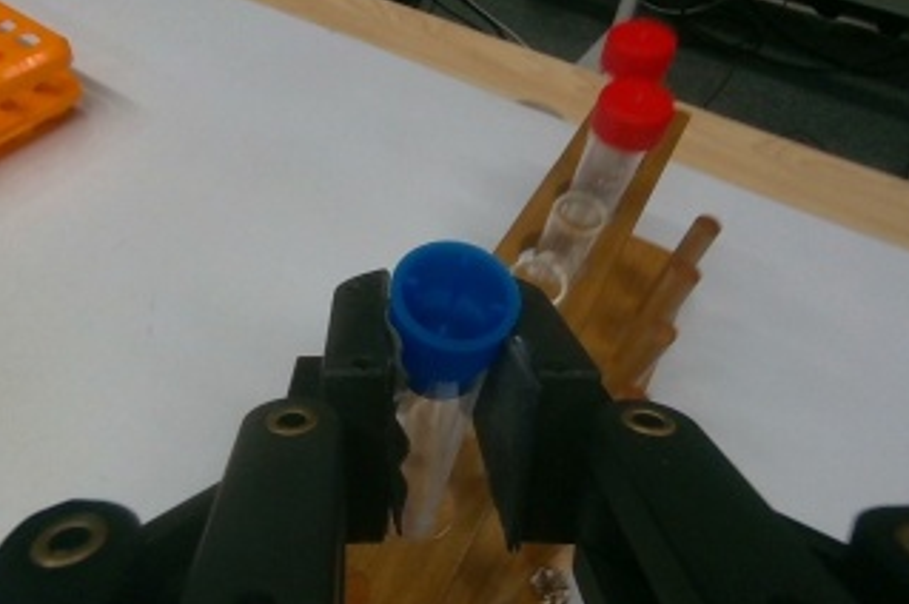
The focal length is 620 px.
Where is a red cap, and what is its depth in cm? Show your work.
Pixel: (636, 106)
Endpoints: (600, 101), (664, 125)
Apparent size = sqrt((664 - 600)^2 + (125 - 101)^2) = 68 px
Real size ≈ 1.8 cm
Depth = focal length * real size / apparent size = 620 * 1.8 / 68 = 16.4 cm
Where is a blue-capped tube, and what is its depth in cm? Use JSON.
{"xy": [454, 294], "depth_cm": 9.7}
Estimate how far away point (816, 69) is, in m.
1.58
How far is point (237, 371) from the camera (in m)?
0.26
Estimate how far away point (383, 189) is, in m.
0.34
